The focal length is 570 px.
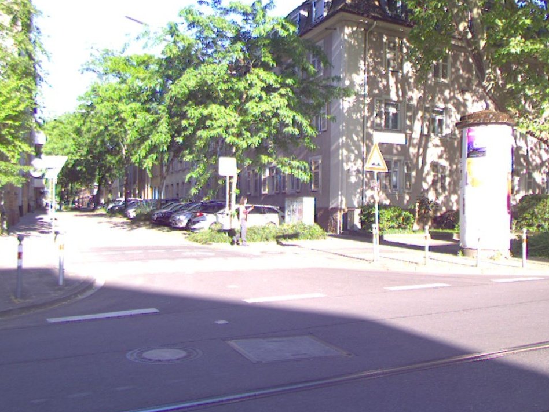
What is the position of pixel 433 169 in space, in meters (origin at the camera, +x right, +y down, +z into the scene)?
(8.51, -1.88, 30.78)

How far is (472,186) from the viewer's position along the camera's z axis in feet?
55.3

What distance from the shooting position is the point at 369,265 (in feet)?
44.9

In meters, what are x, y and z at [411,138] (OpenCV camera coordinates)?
(7.14, -3.38, 29.89)

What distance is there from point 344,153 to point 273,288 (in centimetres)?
1845

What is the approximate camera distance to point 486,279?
455 inches

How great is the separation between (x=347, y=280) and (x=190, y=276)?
3044 mm

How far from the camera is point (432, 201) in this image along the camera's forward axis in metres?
30.8

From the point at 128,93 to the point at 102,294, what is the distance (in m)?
30.8

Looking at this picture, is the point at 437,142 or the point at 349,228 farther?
the point at 437,142

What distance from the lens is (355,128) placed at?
2788 cm

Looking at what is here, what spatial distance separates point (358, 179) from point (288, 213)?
14.6 feet

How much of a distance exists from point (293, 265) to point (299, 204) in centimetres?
1133

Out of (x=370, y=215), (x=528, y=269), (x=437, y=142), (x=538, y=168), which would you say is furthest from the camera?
(x=538, y=168)

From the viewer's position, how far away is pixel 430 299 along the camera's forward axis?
915cm

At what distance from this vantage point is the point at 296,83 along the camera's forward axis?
2398 centimetres

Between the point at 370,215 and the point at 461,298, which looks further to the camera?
the point at 370,215

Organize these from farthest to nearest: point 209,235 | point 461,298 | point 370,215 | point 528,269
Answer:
point 370,215 → point 209,235 → point 528,269 → point 461,298

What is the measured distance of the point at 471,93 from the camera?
32.3 meters

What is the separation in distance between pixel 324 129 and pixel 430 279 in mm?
18394

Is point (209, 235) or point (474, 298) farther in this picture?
point (209, 235)

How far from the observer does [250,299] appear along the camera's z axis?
29.2 ft

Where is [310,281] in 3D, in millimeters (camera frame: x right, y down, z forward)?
(655, 1358, 10654)
